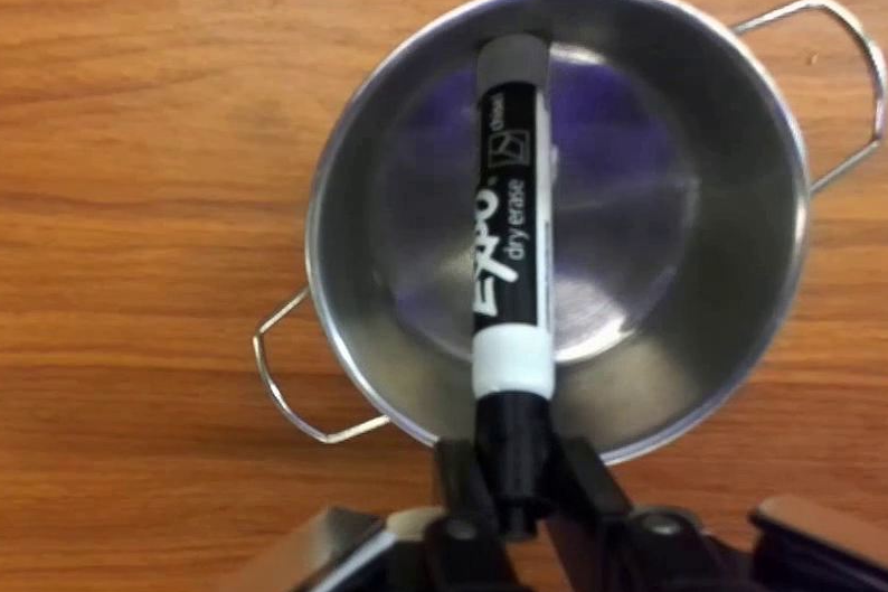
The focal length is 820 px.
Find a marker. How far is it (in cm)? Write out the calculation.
Location: (511, 307)
Opposite edges: (474, 285), (550, 285)
Apparent size = 550 − 474 = 76 px
Real size ≈ 1.6 cm
Distance = focal length × real size ÷ apparent size = 820 × 1.6 ÷ 76 = 17.3 cm
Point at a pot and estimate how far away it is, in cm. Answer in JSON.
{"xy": [686, 187], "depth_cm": 19.7}
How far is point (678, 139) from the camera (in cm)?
19.3
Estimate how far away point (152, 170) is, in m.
0.229
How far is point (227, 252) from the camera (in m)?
0.234
